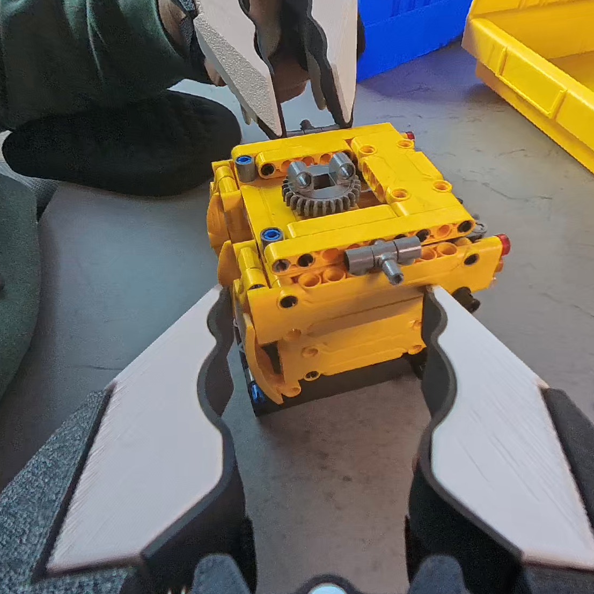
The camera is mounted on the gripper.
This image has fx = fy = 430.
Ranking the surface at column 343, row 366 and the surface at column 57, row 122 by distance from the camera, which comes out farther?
The surface at column 57, row 122.

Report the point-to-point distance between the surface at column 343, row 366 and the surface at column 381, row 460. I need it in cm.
5.6cm.

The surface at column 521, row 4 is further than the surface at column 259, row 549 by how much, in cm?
23.7cm.

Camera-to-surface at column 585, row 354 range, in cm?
22.4cm.

